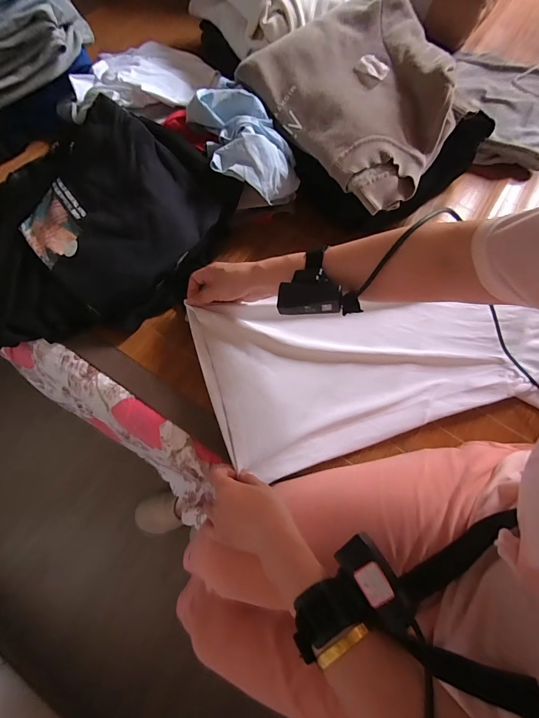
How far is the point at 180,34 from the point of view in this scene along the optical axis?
2.621ft

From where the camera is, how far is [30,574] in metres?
0.745

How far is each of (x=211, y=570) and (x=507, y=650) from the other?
0.918 feet

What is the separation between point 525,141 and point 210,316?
27.35 inches

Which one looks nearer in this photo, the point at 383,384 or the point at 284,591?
the point at 284,591

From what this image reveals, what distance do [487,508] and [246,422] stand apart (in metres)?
0.278

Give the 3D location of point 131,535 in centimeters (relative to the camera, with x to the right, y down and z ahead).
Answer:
(-35.7, 45.6, 82.5)

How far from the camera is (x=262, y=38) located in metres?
0.562

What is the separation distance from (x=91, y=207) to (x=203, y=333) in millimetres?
266

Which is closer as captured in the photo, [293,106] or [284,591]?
[284,591]

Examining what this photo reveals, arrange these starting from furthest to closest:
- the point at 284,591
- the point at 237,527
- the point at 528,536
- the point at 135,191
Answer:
the point at 135,191 → the point at 237,527 → the point at 284,591 → the point at 528,536

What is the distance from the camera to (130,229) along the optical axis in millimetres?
470

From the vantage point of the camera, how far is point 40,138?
0.639m

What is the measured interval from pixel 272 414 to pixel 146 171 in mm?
392

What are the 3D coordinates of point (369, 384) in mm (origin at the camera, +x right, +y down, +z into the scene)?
(146, 38, 498)

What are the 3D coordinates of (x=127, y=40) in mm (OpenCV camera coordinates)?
(-353, -782, 814)

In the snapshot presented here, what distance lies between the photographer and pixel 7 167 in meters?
0.591

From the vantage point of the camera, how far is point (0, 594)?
71.3 cm

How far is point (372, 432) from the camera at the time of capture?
474mm

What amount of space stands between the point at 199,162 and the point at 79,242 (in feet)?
0.710

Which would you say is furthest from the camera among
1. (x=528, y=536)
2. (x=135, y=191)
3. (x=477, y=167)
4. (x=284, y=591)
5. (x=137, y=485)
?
(x=137, y=485)

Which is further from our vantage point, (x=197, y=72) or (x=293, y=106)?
(x=197, y=72)

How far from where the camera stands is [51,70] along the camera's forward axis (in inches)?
22.30
